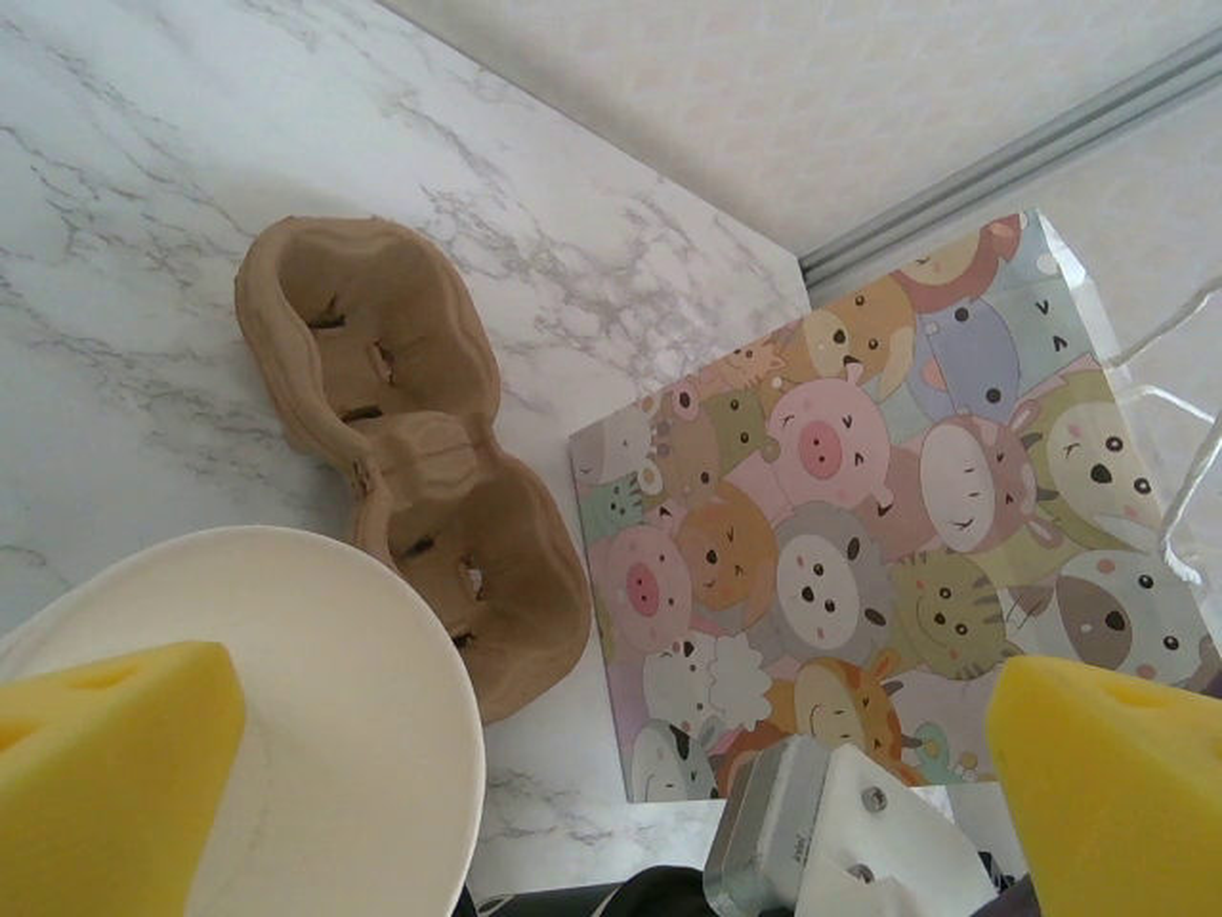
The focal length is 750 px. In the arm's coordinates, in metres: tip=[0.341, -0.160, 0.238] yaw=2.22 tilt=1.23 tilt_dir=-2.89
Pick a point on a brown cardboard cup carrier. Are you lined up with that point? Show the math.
Brown cardboard cup carrier: at (411, 461)
Where the gripper would land if lowered straight down: (341, 746)
Gap right in the image ≈ 0.059 m
Gap up in the image ≈ 0.124 m
Image right, in the arm's axes = (cos(yaw), sin(yaw)) = (cos(2.22), sin(2.22)) = (-0.605, 0.797)
Image up, in the arm's axes = (-sin(yaw), cos(yaw)) = (-0.797, -0.605)
Move = gap right × image right + gap up × image up = 0.059 × (-0.605, 0.797) + 0.124 × (-0.797, -0.605) = (-0.135, -0.028) m
Goal = tip + move = (0.341, -0.160) + (-0.135, -0.028) = (0.206, -0.188) m
Length of the move = √((-0.135)² + (-0.028)²) = 0.138 m
Lined up (within 0.02 m)? 0.138 ≥ 0.02, so no
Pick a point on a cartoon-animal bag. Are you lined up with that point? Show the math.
Cartoon-animal bag: at (879, 518)
Where the gripper would land if lowered straight down: (341, 746)
Gap right in the image ≈ 0.214 m
Gap up in the image ≈ 0.117 m
Image right, in the arm's axes = (cos(yaw), sin(yaw)) = (cos(2.22), sin(2.22)) = (-0.605, 0.797)
Image up, in the arm's axes = (-sin(yaw), cos(yaw)) = (-0.797, -0.605)
Move = gap right × image right + gap up × image up = 0.214 × (-0.605, 0.797) + 0.117 × (-0.797, -0.605) = (-0.223, 0.100) m
Goal = tip + move = (0.341, -0.160) + (-0.223, 0.100) = (0.118, -0.060) m
Length of the move = √((-0.223)² + 0.100²) = 0.244 m
Lined up (within 0.02 m)? 0.244 ≥ 0.02, so no
